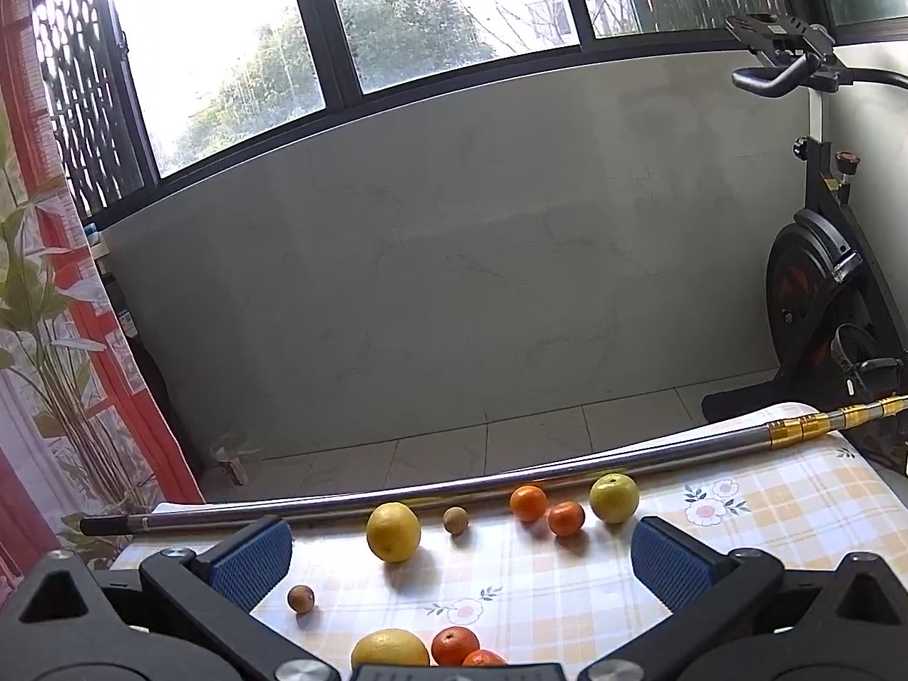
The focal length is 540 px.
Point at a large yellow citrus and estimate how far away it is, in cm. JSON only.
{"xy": [393, 530], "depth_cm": 49.7}
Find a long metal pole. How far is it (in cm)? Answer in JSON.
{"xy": [534, 475], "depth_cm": 54.9}
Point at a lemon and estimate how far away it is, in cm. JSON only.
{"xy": [389, 648], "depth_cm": 35.8}
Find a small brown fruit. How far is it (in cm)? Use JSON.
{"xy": [456, 520], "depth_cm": 52.7}
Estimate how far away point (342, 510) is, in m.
0.59
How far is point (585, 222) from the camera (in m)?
1.37
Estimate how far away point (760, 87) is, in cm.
67.4
